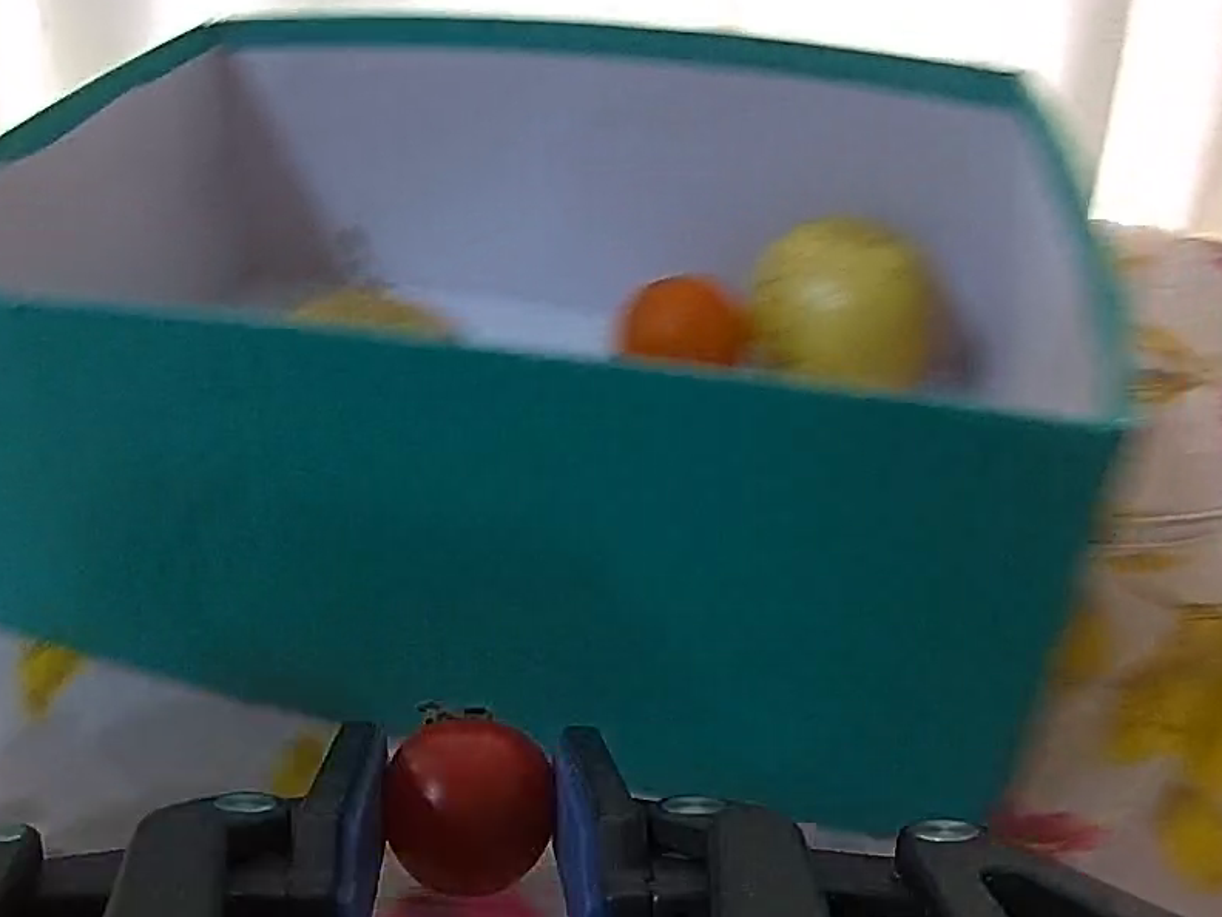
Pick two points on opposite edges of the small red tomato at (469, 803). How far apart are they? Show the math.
Real span ≈ 2.0 cm
Edges: (469, 715), (469, 894)
Apparent span = 894 − 715 = 179 px
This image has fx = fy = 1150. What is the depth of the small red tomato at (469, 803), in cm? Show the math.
Depth = focal length × real span ÷ apparent span = 1150 × 2.0 ÷ 179 = 12.8 cm
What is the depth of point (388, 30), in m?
0.373
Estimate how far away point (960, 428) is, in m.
0.167
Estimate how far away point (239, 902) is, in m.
0.087
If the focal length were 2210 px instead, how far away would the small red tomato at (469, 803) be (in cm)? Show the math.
Depth = focal length × real span ÷ apparent span = 2210 × 2.0 ÷ 179 = 24.7 cm
